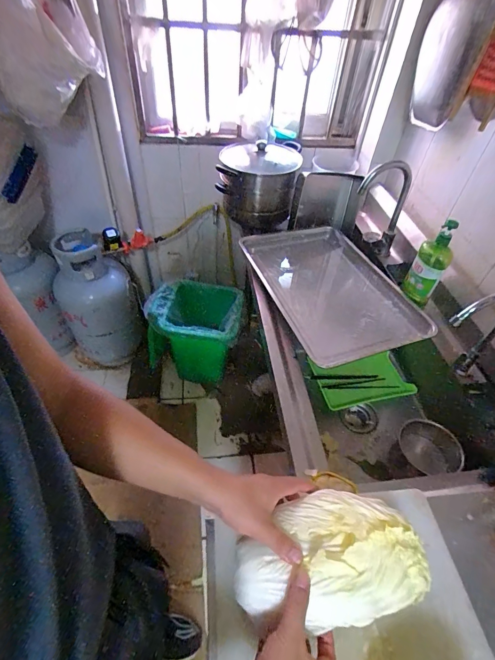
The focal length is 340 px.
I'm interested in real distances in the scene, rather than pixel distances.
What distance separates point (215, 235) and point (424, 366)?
3.857ft

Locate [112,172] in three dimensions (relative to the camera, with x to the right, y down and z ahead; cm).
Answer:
(-59.1, -69.0, 147.8)

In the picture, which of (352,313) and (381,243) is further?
(381,243)

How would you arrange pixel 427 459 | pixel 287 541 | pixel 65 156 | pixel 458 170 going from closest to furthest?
1. pixel 287 541
2. pixel 427 459
3. pixel 458 170
4. pixel 65 156

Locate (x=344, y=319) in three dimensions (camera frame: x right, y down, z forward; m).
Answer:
(0.291, -0.030, 1.009)

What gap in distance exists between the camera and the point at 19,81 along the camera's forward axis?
1037 millimetres

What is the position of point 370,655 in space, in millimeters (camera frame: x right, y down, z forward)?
(155, 410, 425)

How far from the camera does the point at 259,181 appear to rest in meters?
1.166

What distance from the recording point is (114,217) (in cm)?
158.3

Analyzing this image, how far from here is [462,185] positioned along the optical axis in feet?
3.390

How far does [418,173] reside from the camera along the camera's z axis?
3.845ft

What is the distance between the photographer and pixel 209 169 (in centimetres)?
149.0

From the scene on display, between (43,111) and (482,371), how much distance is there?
4.961ft

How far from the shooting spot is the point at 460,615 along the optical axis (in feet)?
1.510

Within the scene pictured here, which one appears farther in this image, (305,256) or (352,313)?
(305,256)

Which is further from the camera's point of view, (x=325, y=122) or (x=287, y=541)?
(x=325, y=122)

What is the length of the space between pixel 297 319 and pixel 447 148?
2.299ft

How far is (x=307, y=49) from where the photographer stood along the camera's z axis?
4.185 feet

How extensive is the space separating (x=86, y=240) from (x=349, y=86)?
126.1cm

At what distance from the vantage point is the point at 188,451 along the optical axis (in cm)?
43.4

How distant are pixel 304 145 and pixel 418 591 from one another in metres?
1.495

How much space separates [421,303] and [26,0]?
55.52 inches

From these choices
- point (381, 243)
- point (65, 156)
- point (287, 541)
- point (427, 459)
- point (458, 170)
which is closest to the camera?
point (287, 541)
